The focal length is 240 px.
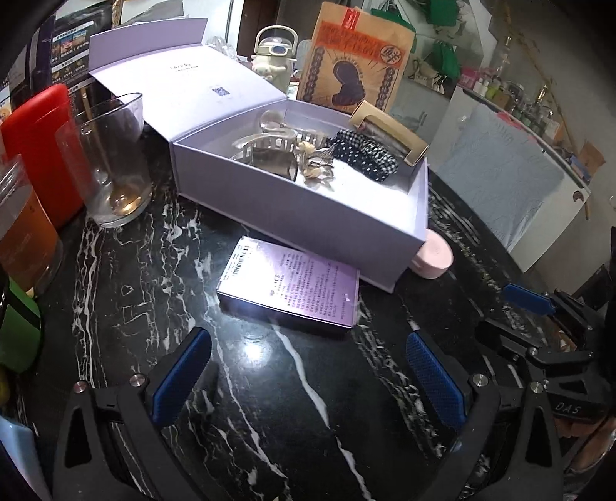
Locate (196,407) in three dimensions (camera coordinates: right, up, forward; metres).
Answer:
(-0.064, -0.084, 0.106)

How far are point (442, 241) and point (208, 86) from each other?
32.3 cm

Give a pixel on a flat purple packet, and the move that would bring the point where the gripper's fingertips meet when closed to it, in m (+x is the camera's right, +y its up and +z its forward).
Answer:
(293, 285), offset (-0.009, 0.019, 0.022)

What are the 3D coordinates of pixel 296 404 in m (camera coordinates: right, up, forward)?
(-0.006, -0.084, 0.120)

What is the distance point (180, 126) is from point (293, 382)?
23.5 centimetres

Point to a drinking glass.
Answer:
(112, 166)

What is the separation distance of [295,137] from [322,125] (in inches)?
3.83

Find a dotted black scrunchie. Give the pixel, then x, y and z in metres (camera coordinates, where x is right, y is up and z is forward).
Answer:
(366,154), at (0.076, 0.136, 0.276)

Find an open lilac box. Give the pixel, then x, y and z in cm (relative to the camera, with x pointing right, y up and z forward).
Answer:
(316, 216), at (0.6, 3.1, 16.1)

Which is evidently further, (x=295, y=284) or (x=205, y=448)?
(x=295, y=284)

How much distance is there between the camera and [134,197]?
6.55 inches

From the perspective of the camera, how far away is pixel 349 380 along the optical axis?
134 mm

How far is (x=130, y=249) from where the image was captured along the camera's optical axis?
6.31 inches

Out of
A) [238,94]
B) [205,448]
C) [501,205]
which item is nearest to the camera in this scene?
[205,448]

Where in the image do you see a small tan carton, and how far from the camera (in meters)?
(389, 131), 0.247 meters

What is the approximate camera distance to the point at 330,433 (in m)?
0.111

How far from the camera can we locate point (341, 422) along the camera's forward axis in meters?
0.116

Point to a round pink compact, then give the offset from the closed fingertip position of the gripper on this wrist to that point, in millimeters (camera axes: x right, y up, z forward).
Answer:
(433,256), offset (112, 38, 57)

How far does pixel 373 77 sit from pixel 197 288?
0.374m

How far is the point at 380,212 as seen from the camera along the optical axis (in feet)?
0.794

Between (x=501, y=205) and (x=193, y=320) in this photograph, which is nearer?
(x=193, y=320)

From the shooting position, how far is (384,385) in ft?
0.441

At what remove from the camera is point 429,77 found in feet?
5.255
